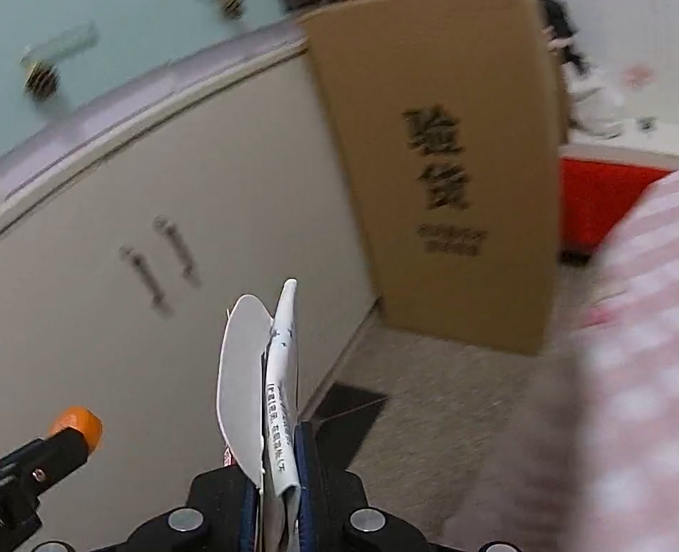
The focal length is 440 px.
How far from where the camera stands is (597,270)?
0.19 meters

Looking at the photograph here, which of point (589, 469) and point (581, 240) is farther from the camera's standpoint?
point (581, 240)

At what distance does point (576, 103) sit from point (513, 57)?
525 millimetres

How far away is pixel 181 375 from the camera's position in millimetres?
628

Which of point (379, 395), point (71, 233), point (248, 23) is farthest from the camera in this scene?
point (379, 395)

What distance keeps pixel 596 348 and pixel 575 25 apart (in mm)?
1342

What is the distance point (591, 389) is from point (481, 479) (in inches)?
10.16

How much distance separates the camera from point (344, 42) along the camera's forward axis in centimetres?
73.4

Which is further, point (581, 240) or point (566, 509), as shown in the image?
point (581, 240)

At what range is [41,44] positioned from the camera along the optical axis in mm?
449

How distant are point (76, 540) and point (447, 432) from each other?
2.429 feet

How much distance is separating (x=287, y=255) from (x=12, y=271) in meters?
0.51

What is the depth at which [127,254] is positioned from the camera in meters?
0.53

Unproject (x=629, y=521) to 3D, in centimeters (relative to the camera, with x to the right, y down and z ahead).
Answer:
(8.4, 6.3, 8.7)

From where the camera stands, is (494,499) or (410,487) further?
(410,487)

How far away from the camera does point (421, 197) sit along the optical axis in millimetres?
887

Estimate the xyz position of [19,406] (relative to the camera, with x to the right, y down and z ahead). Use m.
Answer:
(-0.376, 0.148, 0.400)

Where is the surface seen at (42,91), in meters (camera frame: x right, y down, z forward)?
(-0.384, -0.265, 0.454)

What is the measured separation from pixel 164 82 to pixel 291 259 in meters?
0.41

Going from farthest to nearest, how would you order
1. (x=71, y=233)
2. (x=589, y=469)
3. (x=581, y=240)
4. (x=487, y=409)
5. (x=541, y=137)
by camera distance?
(x=581, y=240) → (x=487, y=409) → (x=541, y=137) → (x=71, y=233) → (x=589, y=469)

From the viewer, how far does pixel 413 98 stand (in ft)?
2.48

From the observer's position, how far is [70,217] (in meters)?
0.45

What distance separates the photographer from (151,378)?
1.900ft
